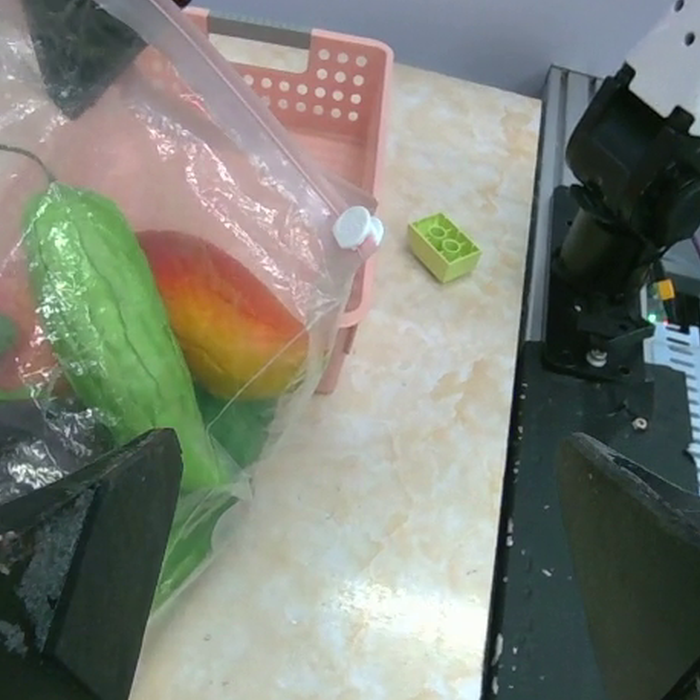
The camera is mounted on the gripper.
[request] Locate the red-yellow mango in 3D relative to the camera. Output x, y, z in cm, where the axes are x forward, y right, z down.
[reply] 25.1, -5.2, -1.4
